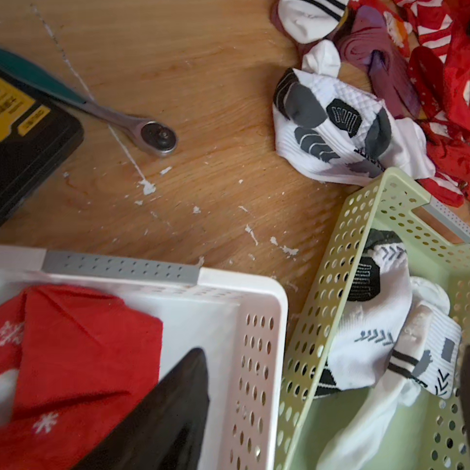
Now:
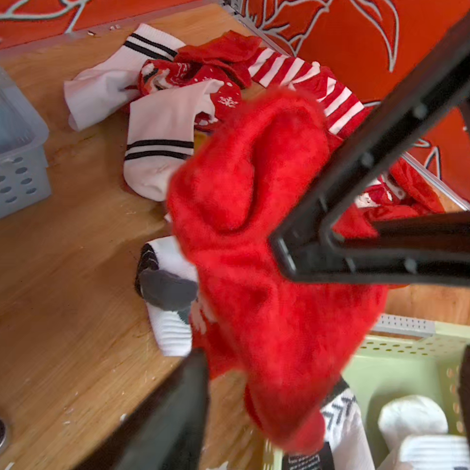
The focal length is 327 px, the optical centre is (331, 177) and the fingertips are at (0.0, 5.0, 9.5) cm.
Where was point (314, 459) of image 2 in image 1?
[368, 267]
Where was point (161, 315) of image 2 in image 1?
[284, 125]
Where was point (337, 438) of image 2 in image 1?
[387, 267]
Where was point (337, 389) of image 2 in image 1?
[394, 239]
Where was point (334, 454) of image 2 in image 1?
[381, 276]
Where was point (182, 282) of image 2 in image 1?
[317, 104]
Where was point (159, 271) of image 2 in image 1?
[305, 88]
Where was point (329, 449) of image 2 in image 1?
[378, 271]
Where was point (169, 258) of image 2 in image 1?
[306, 86]
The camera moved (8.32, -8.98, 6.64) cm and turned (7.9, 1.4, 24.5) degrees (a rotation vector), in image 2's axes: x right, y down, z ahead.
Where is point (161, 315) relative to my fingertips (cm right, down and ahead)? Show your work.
In image 1: (284, 125)
Lens distortion: small, but non-square pixels can throw off triangulation
Depth ~ 28.5 cm
Right of the camera ~ -14.9 cm
Down from the camera ~ 11.2 cm
From the fingertips = (right, down, depth) - fingertips = (-14.9, 11.2, 28.5) - (0.0, 5.0, 9.5) = (-14.9, 6.2, 19.0) cm
If I closed now, would that point be between the fingertips? no
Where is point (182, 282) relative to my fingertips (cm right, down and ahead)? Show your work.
In image 1: (317, 104)
Lens distortion: small, but non-square pixels can throw off triangulation
Depth ~ 26.6 cm
Right of the camera ~ -12.1 cm
Down from the camera ~ 8.0 cm
From the fingertips = (right, down, depth) - fingertips = (-12.1, 8.0, 26.6) - (0.0, 5.0, 9.5) = (-12.1, 3.0, 17.1) cm
If I closed now, would that point be between the fingertips? no
